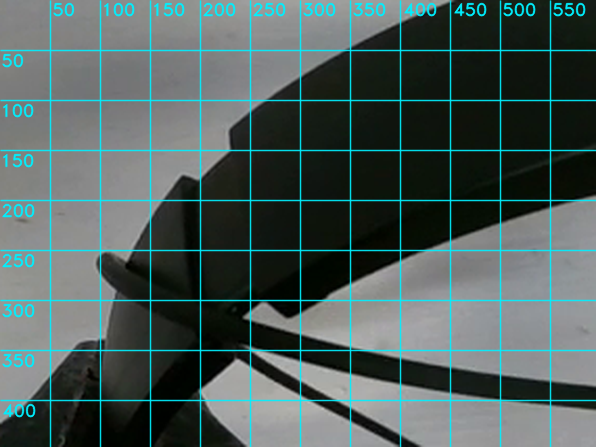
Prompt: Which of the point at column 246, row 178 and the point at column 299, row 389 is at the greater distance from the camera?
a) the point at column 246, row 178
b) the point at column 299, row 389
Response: b

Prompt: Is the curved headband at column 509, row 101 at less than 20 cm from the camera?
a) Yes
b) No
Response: a

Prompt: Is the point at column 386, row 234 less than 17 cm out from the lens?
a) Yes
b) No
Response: a

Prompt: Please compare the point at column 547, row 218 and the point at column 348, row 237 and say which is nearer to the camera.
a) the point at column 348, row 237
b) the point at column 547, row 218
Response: a

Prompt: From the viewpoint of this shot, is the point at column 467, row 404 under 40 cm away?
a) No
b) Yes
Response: b

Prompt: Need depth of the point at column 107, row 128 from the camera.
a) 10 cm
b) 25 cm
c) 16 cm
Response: b

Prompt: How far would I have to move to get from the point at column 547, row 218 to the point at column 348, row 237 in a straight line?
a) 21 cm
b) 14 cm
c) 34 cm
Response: a

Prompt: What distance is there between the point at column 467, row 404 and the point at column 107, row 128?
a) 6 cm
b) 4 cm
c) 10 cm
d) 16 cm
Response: d

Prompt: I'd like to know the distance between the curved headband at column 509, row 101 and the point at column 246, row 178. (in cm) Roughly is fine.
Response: 3 cm

